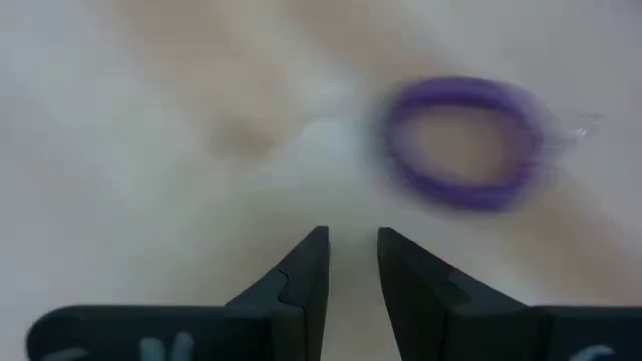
**In the photo, does the purple keychain seen at <453, 90> appear to the left of the hand? Return a boolean.**
false

**Robot self-check: advance 1 cm in gripper direction; still short of the purple keychain seen at <453, 90>? Return a boolean.**
true

**Which way, up or down in the wrist camera picture, should the jaws move so they point straight at the purple keychain seen at <453, 90>? Answer in a sentence.**
As shown by the wrist cam, the gripper reaches the purple keychain seen at <453, 90> in aim by moving up.

